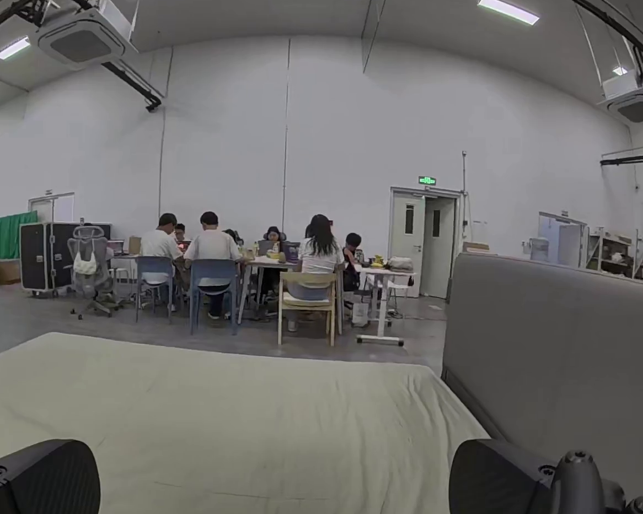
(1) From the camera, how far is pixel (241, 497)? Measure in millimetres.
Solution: 495
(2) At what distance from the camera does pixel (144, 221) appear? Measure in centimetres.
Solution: 586.3
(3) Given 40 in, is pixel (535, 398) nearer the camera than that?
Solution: Yep.
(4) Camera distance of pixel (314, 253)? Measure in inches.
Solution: 116.0
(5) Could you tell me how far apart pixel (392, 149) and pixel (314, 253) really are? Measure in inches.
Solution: 159.8
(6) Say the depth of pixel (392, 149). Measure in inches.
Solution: 238.1
